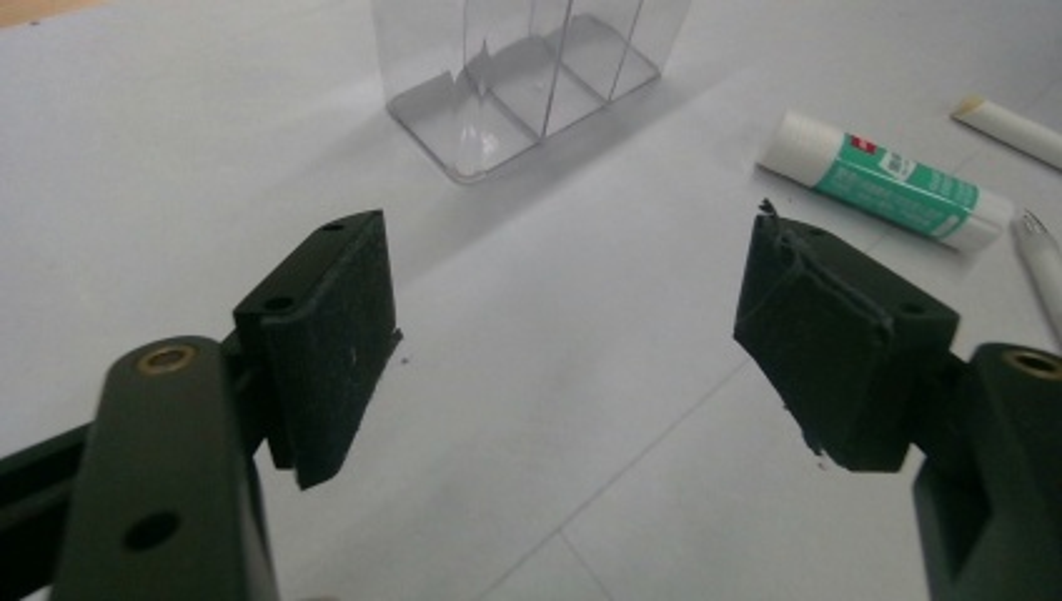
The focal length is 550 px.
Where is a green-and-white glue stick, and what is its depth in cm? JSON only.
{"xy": [895, 176], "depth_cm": 21.9}
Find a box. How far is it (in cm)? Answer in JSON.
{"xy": [539, 76], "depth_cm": 20.5}
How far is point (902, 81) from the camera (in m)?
0.289
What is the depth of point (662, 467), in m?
0.175
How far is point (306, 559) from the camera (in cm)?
15.0
